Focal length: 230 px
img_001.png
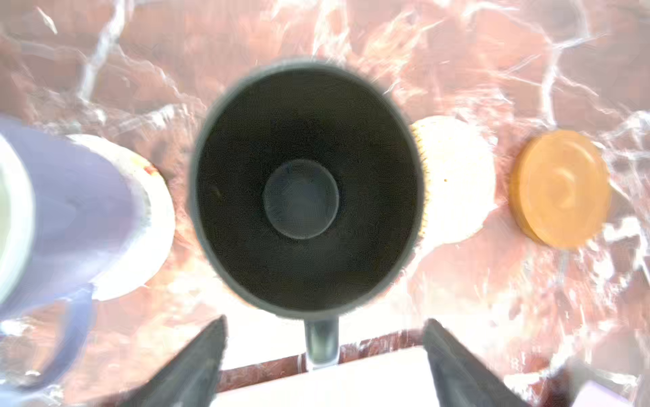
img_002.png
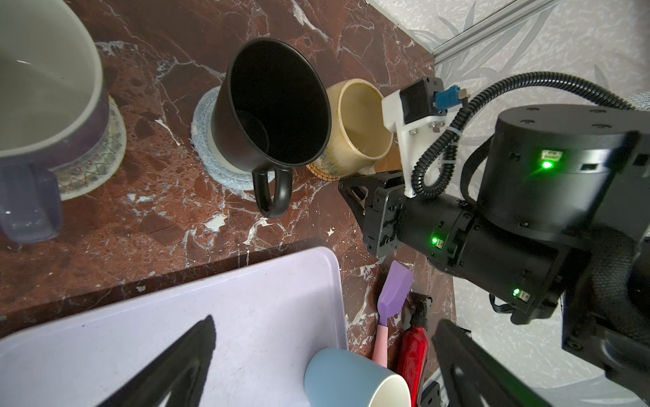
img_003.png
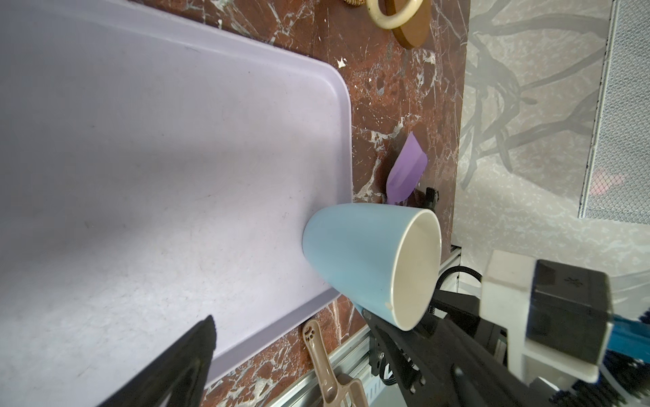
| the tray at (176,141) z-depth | 14.3 centimeters. |
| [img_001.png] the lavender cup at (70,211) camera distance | 9.8 centimeters. |
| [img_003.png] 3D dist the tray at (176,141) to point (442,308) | 23.1 centimeters. |
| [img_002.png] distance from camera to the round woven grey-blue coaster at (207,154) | 22.9 centimeters. |
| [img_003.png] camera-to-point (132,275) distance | 13.5 centimeters. |
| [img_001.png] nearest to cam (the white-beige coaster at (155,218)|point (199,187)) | Point (199,187). |
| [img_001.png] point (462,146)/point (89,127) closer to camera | Point (89,127). |
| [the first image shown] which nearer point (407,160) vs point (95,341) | Point (407,160). |
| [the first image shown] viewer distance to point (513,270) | 22.1 centimeters. |
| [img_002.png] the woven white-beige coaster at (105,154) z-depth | 18.0 centimeters. |
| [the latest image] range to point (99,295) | 12.6 centimeters. |
